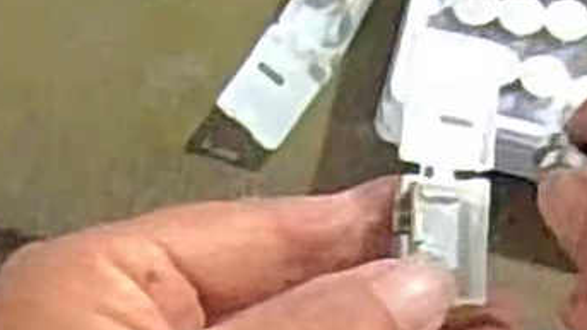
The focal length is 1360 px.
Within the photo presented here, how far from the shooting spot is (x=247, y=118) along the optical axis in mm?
339

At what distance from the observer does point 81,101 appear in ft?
1.145

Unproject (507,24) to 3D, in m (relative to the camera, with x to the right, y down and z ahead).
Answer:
(0.052, -0.034, 0.331)

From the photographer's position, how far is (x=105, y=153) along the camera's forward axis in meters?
0.345

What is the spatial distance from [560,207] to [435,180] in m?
0.030

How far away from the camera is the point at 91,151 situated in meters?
0.345

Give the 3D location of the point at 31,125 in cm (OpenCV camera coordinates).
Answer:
(-6.6, -1.0, 34.6)

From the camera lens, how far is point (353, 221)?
27.2 centimetres

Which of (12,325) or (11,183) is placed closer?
(12,325)

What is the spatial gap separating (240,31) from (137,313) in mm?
129

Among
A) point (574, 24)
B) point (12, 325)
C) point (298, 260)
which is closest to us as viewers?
point (12, 325)

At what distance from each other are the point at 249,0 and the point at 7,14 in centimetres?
6.3

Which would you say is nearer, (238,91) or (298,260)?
(298,260)

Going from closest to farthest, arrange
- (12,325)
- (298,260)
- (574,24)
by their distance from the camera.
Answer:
(12,325) < (298,260) < (574,24)

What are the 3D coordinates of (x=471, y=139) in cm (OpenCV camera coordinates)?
(3.6, -0.5, 27.5)

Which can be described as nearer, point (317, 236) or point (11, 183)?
point (317, 236)

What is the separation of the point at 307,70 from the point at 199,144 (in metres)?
0.033

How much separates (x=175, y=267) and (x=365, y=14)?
0.407 feet

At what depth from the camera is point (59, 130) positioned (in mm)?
346

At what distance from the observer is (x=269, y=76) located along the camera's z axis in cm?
34.6

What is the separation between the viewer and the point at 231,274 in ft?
0.854

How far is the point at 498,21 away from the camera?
0.331 metres
